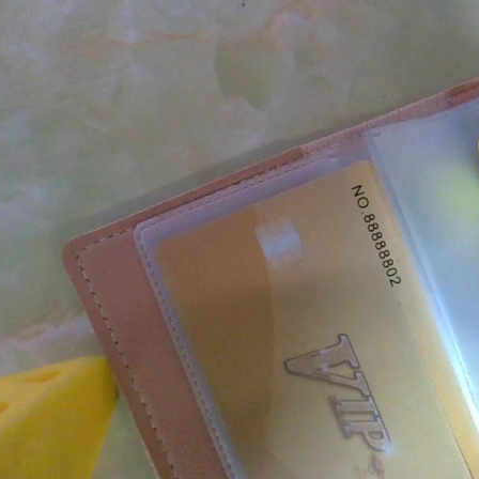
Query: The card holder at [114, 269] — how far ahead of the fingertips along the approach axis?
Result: 8 mm
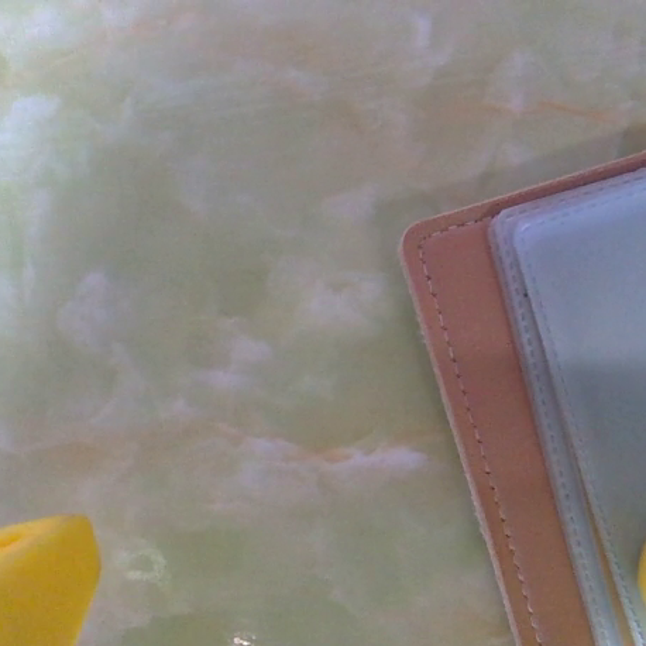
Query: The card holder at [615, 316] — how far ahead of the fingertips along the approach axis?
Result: 22 mm
